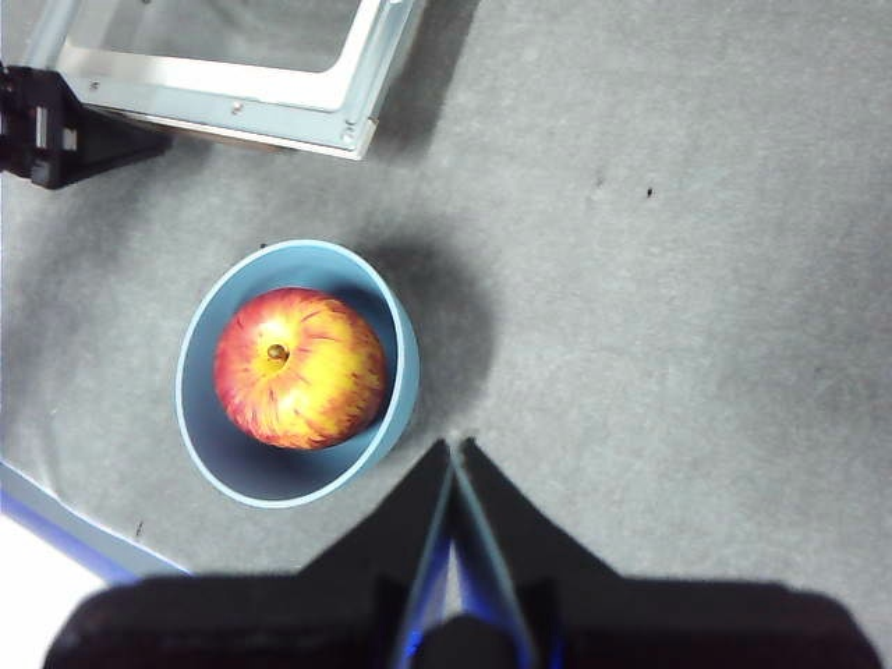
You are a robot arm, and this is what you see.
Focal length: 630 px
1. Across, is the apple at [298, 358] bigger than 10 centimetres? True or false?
False.
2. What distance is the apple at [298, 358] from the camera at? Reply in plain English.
Depth: 27.0 centimetres.
